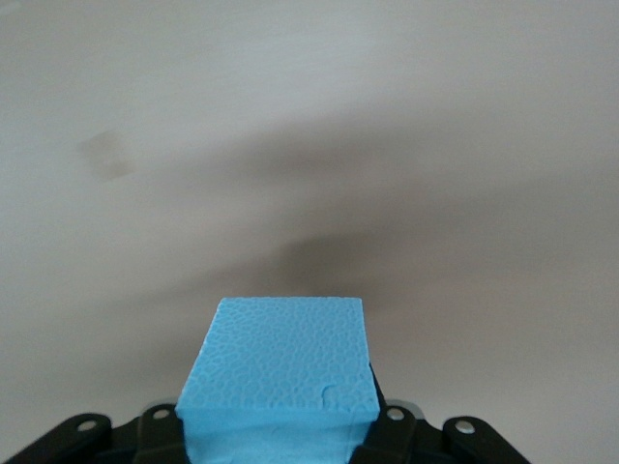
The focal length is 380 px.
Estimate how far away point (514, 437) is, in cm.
32.6
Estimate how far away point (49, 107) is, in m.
0.226
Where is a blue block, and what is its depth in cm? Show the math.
Position in the image: (280, 391)
Endpoints: (187, 380), (372, 380)
Apparent size = 372 - 187 = 185 px
Real size ≈ 6.1 cm
Depth = focal length × real size / apparent size = 380 × 6.1 / 185 = 12.5 cm
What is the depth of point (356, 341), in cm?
14.2
